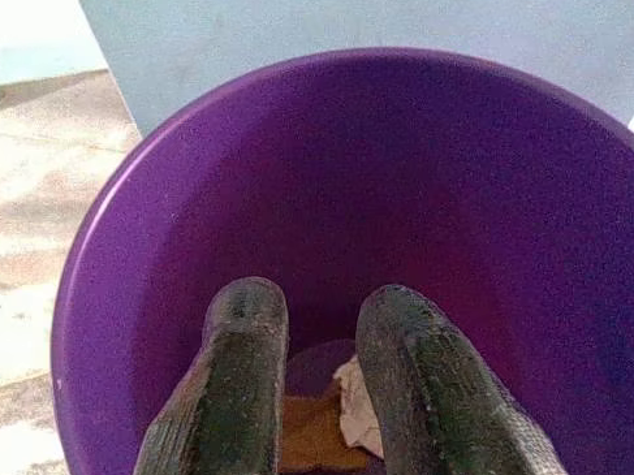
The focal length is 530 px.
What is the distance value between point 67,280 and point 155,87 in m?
0.19

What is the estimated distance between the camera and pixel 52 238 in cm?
93.1

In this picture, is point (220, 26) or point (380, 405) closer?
point (380, 405)

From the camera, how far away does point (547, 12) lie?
12.45 inches

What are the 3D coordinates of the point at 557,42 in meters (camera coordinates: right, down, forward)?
(0.143, -0.116, 0.329)

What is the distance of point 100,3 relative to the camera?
1.016 feet

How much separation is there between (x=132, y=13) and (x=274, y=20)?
0.09 m

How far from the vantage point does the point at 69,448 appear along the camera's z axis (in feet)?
0.56

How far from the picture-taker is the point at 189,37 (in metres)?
0.33

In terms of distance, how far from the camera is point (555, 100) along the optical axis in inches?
10.64

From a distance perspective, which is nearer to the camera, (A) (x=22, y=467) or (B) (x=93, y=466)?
(B) (x=93, y=466)

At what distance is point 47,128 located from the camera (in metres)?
1.07

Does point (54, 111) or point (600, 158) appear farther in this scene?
point (54, 111)

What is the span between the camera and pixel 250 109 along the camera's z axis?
0.27 meters

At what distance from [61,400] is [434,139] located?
23.3 centimetres

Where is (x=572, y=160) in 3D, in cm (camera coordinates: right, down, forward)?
(12.9, -3.9, 27.8)

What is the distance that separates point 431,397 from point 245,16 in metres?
0.30

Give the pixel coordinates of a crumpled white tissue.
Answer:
[359, 401]
